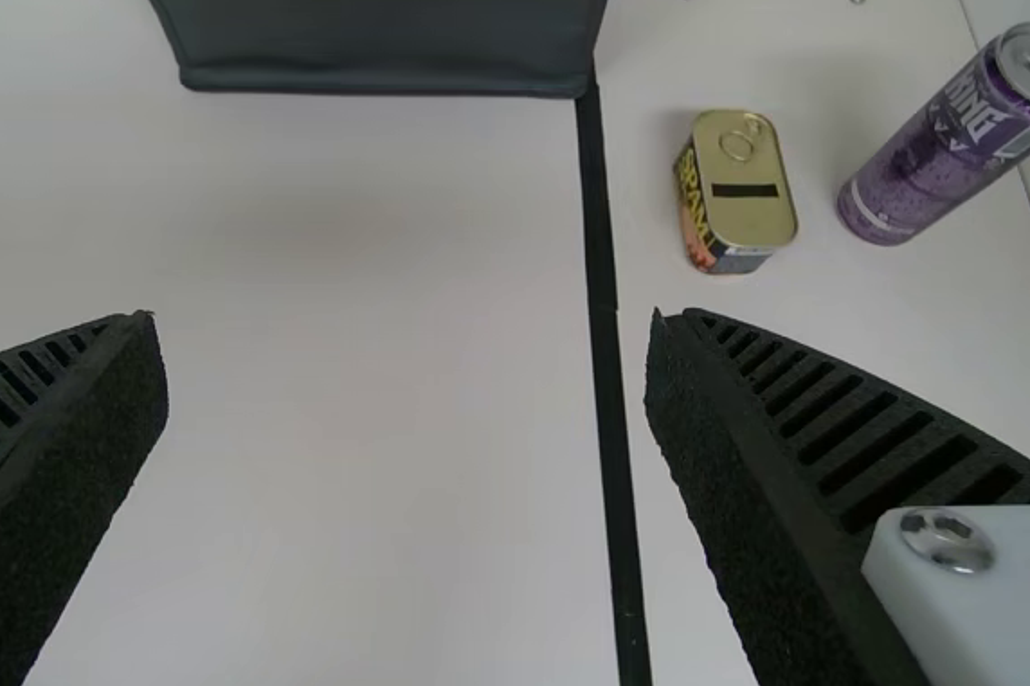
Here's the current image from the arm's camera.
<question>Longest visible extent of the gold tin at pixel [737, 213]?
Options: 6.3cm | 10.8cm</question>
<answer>10.8cm</answer>
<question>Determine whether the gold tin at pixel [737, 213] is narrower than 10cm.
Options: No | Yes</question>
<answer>Yes</answer>
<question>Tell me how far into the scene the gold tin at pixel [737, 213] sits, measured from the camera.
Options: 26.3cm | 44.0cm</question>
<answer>44.0cm</answer>
